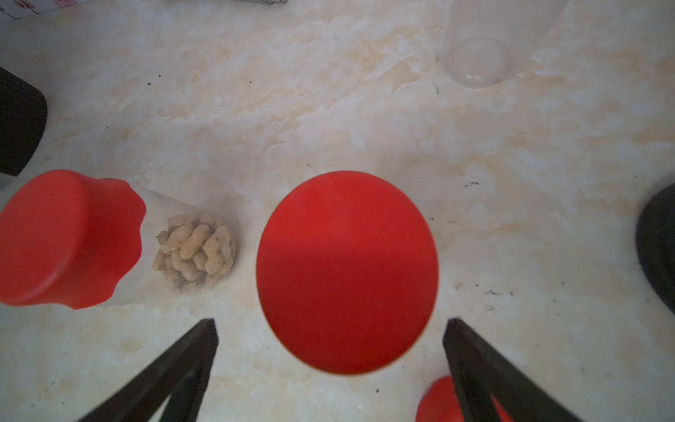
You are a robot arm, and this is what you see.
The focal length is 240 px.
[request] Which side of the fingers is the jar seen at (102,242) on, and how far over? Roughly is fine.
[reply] left 11cm
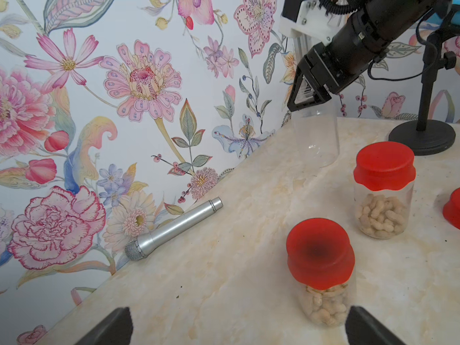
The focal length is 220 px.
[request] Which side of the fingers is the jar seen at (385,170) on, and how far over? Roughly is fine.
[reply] right 18cm
